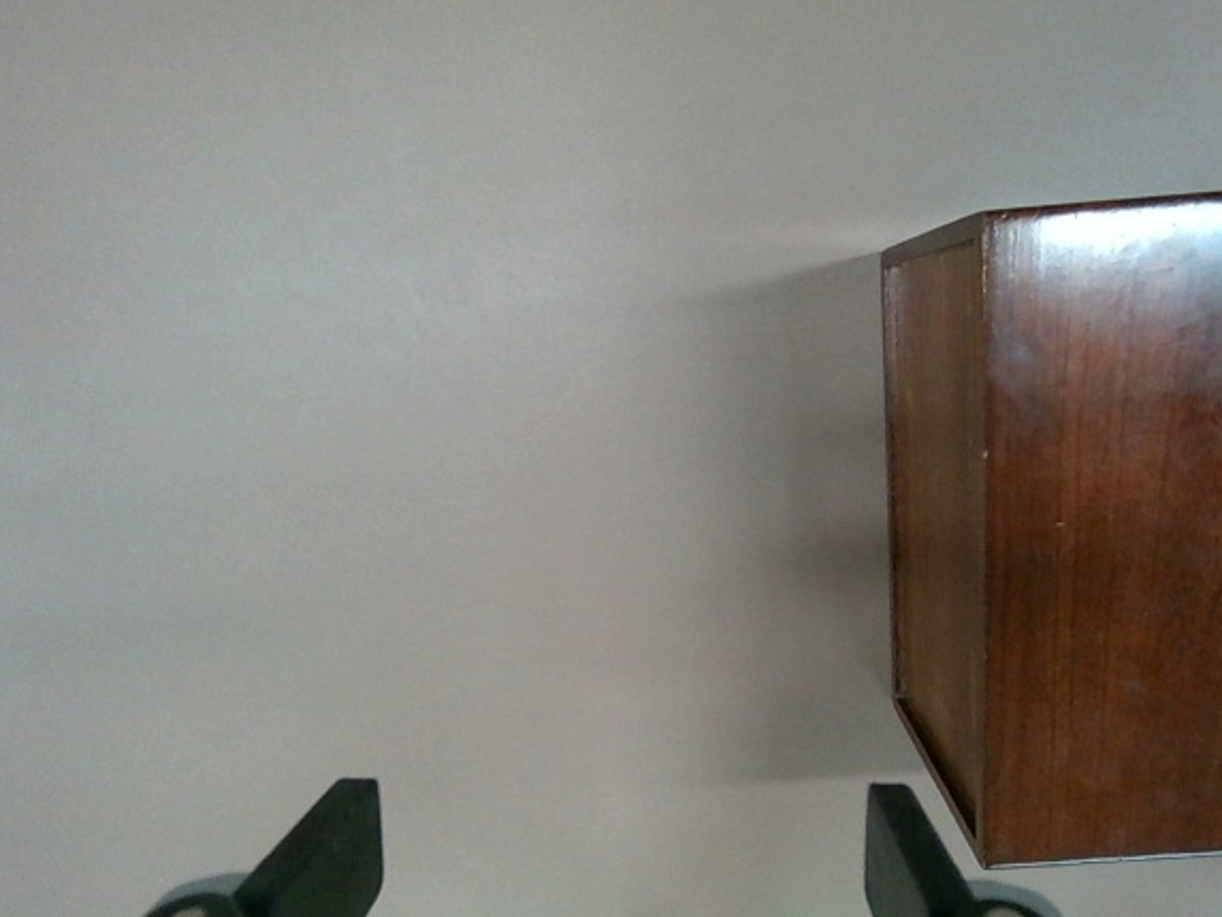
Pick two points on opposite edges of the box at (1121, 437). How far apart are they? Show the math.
Physical size ≈ 33.7 cm
Endpoints: (1115, 203), (1132, 853)
Size in pixels = √((1132 − 1115)² + (853 − 203)²) = 650 px
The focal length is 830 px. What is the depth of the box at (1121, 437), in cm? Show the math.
Distance from the camera = focal length × physical size ÷ size in pixels = 830 × 33.7 ÷ 650 = 43.0 cm
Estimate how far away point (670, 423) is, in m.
0.614
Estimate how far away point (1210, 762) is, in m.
0.434
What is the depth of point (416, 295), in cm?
59.9
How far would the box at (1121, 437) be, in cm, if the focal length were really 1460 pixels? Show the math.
Distance from the camera = focal length × physical size ÷ size in pixels = 1460 × 33.7 ÷ 650 = 75.7 cm
